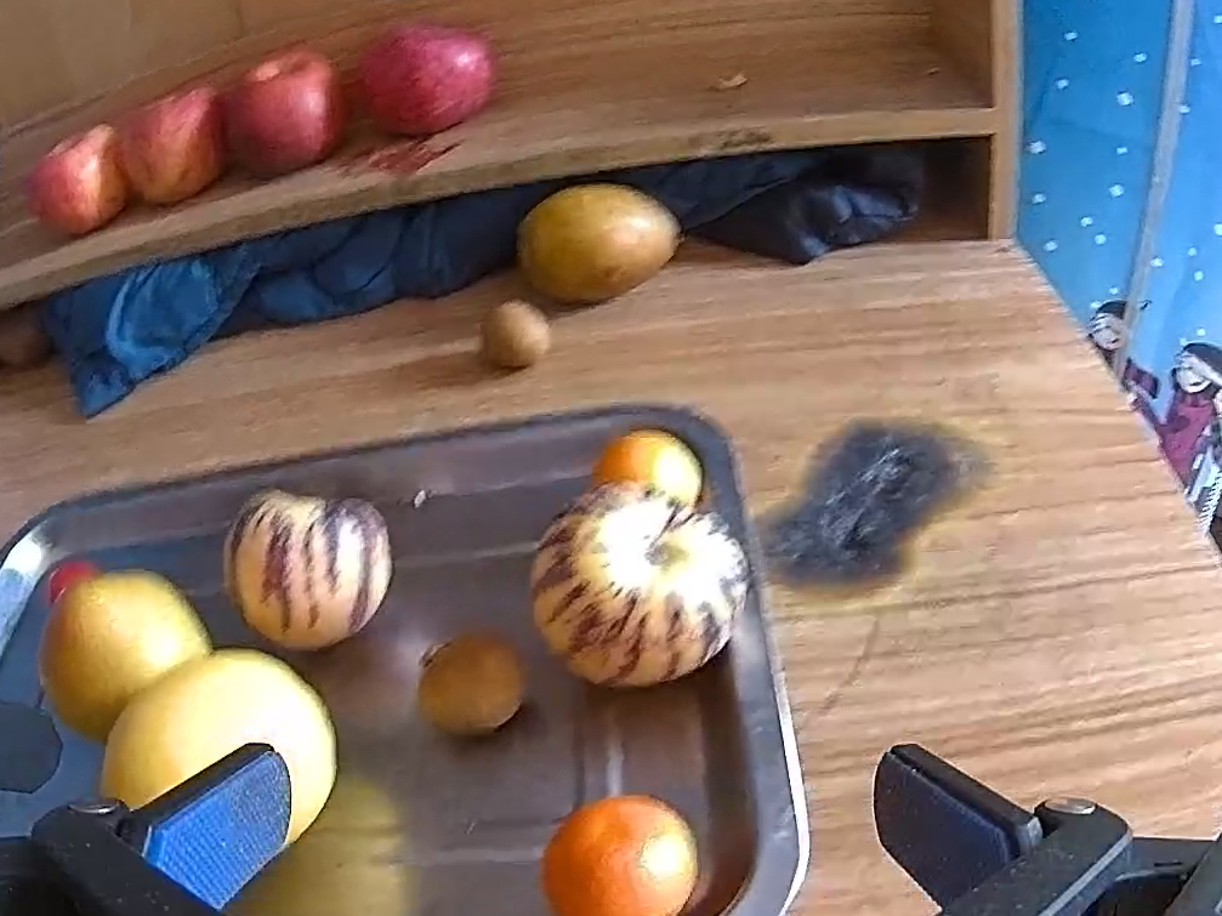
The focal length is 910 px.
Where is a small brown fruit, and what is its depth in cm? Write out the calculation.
Location: (473, 675)
Edge pixels: (419, 684), (523, 684)
Apparent span = 523 − 419 = 104 px
True span ≈ 2.9 cm
Distance from the camera = focal length × true span / apparent span = 910 × 2.9 / 104 = 25.4 cm
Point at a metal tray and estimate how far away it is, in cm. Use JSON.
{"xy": [413, 883], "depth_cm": 21.7}
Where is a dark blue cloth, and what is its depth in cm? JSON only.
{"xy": [123, 330], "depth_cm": 42.5}
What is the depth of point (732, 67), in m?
0.425
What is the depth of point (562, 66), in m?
0.446
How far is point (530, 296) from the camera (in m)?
0.423
